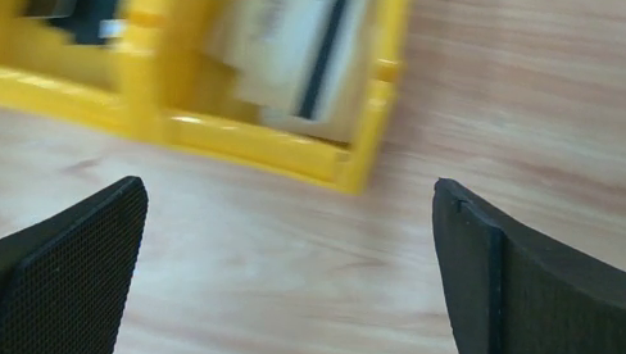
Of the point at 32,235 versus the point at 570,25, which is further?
the point at 570,25

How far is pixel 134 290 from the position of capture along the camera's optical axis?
0.327 metres

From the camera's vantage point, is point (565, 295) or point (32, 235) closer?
point (565, 295)

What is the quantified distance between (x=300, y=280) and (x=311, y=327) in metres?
0.027

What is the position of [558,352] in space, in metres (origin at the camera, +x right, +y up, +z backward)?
(0.034, -0.024, -0.078)

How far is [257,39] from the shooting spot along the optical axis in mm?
310

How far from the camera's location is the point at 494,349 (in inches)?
4.12

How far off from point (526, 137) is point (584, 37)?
0.069m

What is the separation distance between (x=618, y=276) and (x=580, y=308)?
0.067ft

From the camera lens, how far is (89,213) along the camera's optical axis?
0.117 metres

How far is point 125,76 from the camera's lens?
0.263 m

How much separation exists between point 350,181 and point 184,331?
0.133 metres

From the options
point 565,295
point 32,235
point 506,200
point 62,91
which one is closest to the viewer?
point 565,295

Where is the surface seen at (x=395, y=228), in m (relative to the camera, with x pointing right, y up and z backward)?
(0.047, -0.029, -0.318)

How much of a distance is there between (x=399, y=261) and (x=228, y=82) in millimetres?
140

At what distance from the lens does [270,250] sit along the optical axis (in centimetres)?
32.2

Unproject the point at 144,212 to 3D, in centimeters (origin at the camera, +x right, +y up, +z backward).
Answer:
(-4.6, -0.9, -15.3)

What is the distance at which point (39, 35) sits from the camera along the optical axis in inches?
12.79

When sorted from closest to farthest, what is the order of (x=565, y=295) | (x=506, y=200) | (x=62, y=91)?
(x=565, y=295) < (x=62, y=91) < (x=506, y=200)

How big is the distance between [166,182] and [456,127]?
0.173 m

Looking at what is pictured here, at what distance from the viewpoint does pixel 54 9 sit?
12.20 inches

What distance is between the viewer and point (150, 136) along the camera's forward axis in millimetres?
293
